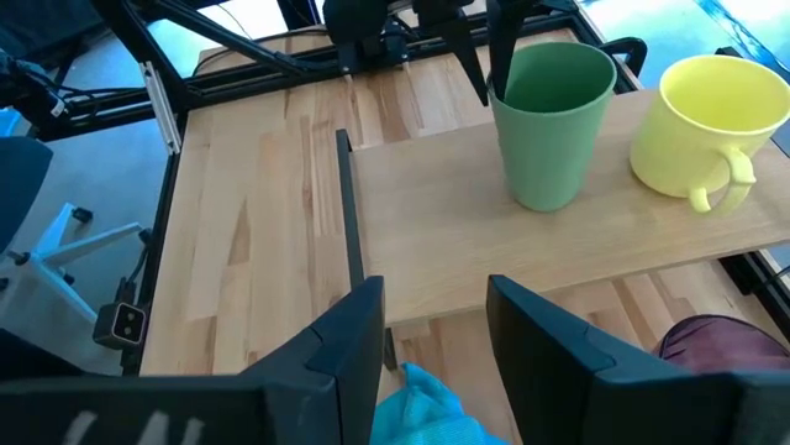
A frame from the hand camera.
how long the green cup is?
5.1 inches
Need depth of the green cup from the camera.
12.3 inches
the green cup how wide
3.3 inches
